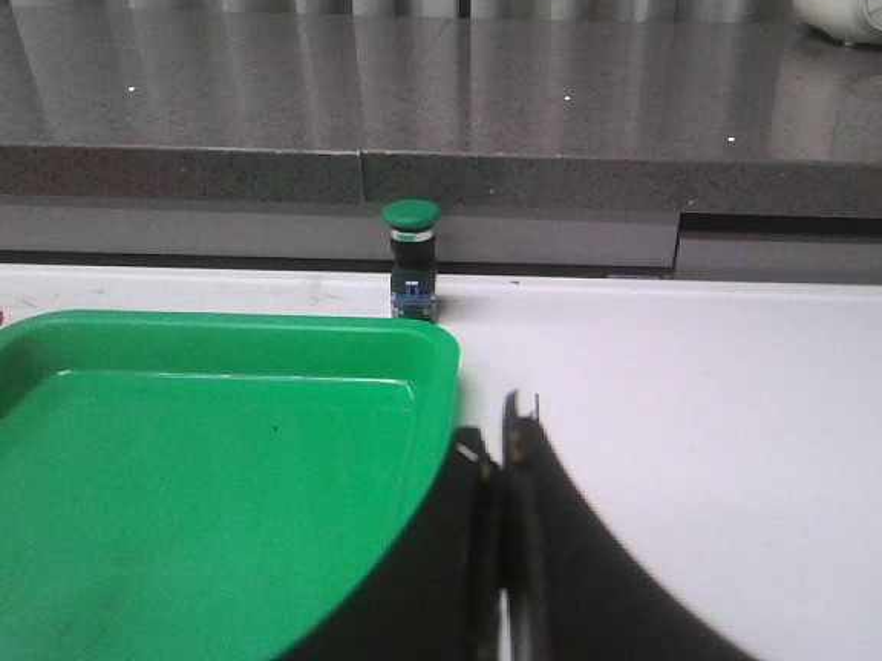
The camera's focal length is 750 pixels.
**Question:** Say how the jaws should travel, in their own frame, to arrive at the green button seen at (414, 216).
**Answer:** left 5.0 cm, down 6.0 cm, forward 35.8 cm

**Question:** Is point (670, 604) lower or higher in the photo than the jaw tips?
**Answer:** lower

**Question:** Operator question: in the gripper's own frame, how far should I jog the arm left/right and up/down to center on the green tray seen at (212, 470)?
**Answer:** left 13.7 cm, down 14.7 cm

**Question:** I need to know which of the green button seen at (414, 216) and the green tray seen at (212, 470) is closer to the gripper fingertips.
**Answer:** green tray

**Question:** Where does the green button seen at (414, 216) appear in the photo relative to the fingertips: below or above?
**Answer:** above

